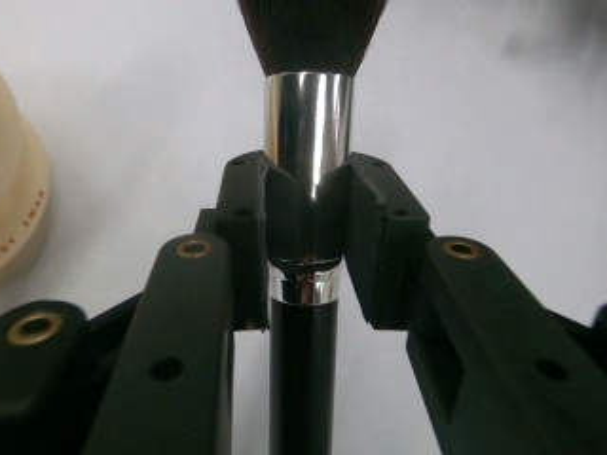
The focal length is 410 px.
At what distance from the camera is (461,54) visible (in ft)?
0.99

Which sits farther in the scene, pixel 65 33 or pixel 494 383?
pixel 65 33

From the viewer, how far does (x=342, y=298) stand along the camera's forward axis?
20.5 centimetres

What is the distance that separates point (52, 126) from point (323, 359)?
0.619ft

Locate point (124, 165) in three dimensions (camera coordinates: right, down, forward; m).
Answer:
(-0.092, -0.032, 0.207)

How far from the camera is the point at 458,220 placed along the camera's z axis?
241 millimetres

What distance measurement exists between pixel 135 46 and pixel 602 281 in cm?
30.7

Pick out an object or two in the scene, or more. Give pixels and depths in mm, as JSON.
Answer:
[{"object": "brush ferrule", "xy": [310, 124], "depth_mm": 100}]

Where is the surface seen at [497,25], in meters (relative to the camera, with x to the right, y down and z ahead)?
(0.149, -0.156, 0.325)

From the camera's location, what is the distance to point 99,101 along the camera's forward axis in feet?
0.72

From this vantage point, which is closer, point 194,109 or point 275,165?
point 275,165

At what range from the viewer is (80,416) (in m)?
0.06

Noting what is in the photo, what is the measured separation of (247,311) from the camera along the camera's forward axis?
0.281 ft

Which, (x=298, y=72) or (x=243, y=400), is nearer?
(x=298, y=72)

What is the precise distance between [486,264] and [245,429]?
135 millimetres

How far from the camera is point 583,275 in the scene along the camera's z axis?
24.7 cm

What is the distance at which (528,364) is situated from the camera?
57 mm

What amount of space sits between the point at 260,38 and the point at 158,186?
5.08 inches
